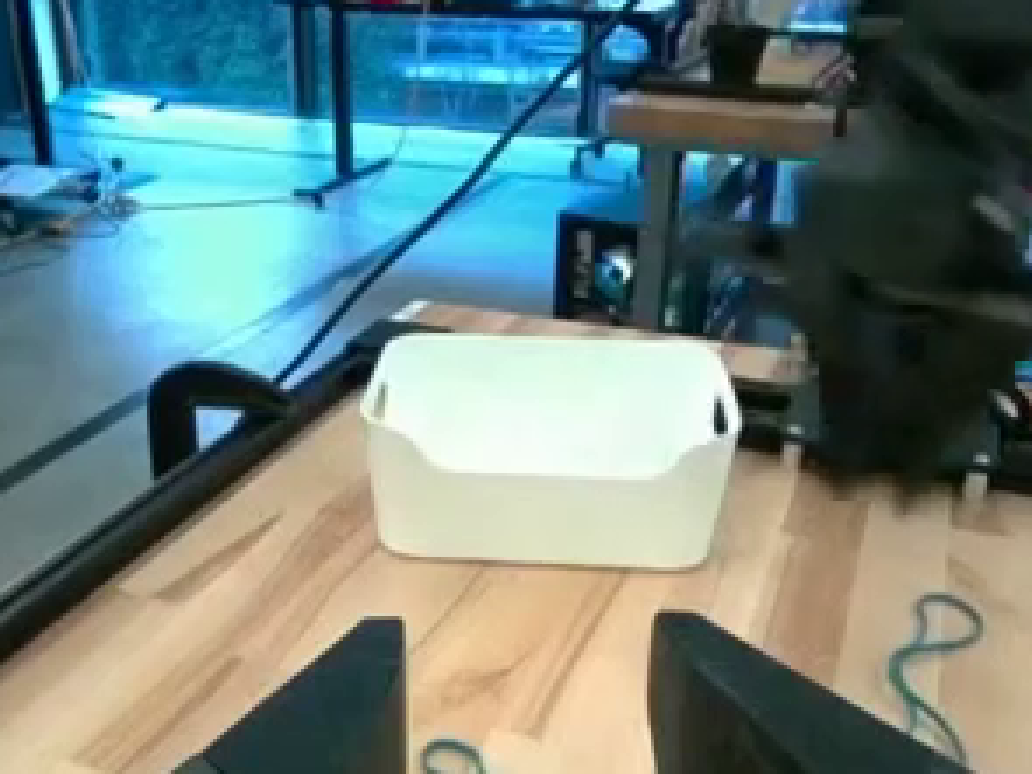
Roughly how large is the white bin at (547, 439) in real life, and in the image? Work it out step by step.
True size ≈ 18.7 cm
Edge pixels: (367, 445), (734, 457)
Apparent size = sqrt((734 - 367)^2 + (457 - 445)^2) = 367 px
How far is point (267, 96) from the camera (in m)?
5.098
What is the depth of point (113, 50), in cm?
519.9
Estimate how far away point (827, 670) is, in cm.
52.4
